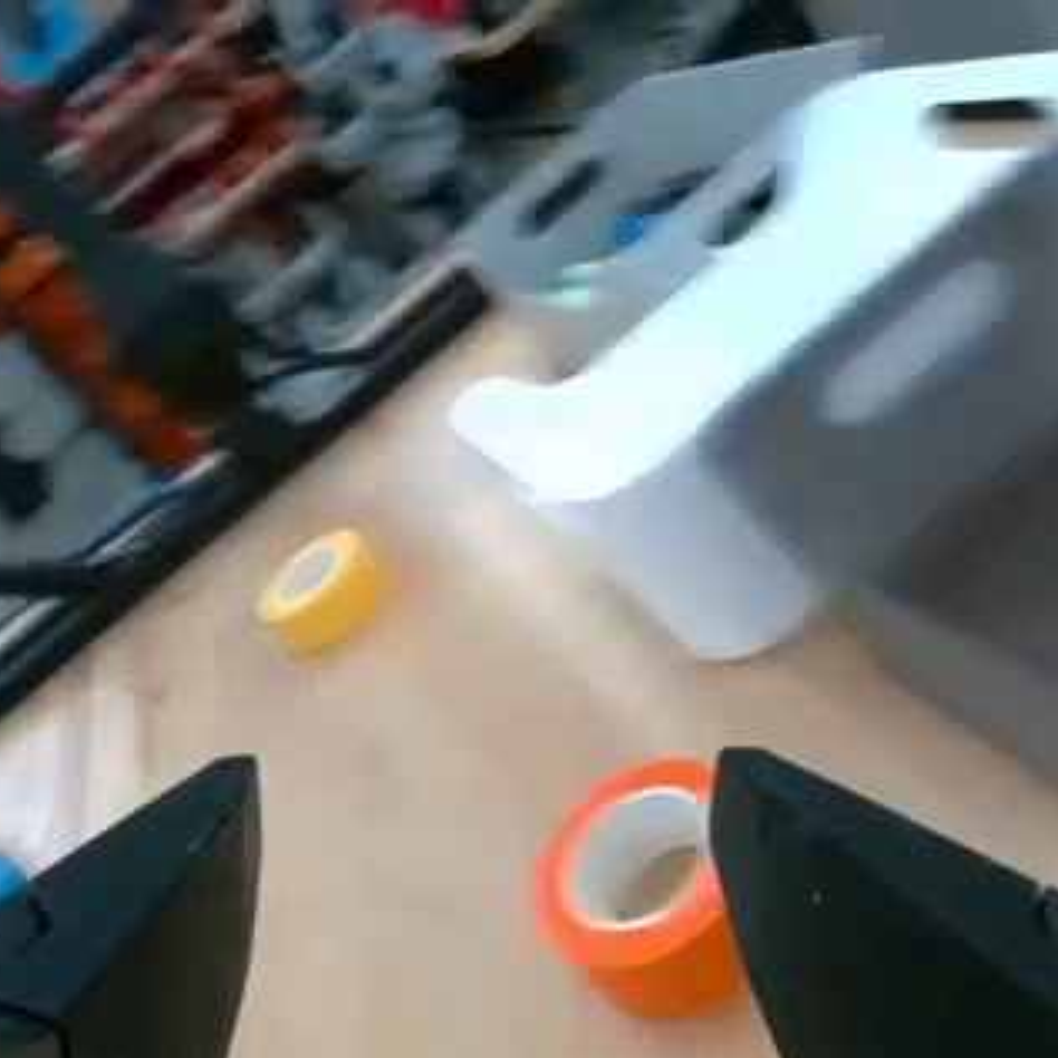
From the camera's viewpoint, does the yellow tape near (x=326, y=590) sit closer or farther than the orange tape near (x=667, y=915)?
farther

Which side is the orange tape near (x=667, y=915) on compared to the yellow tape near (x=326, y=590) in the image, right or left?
right

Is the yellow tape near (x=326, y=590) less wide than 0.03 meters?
no

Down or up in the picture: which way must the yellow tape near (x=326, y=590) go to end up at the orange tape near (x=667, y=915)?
down

